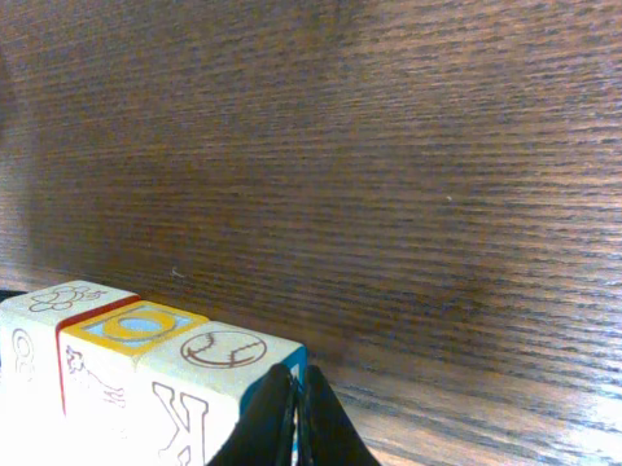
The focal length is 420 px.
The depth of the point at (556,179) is 8.0 cm.
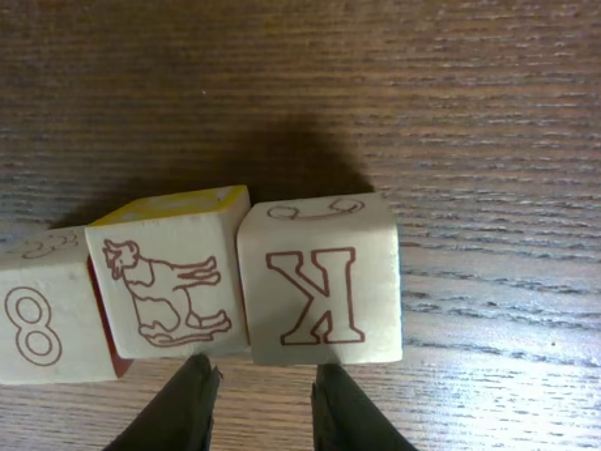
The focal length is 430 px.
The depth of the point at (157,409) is 6.5 cm.
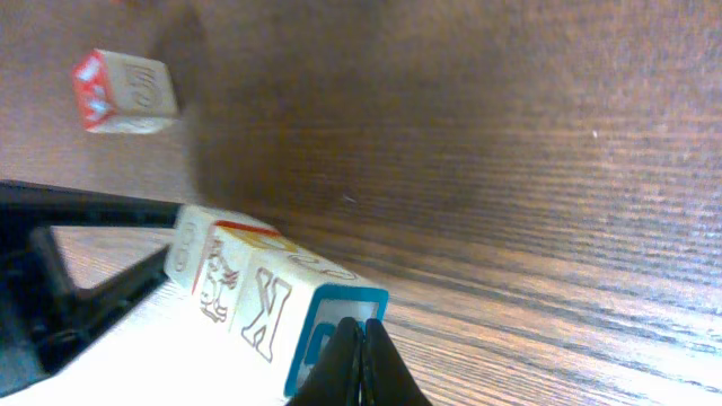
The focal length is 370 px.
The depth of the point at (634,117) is 9.4 cm.
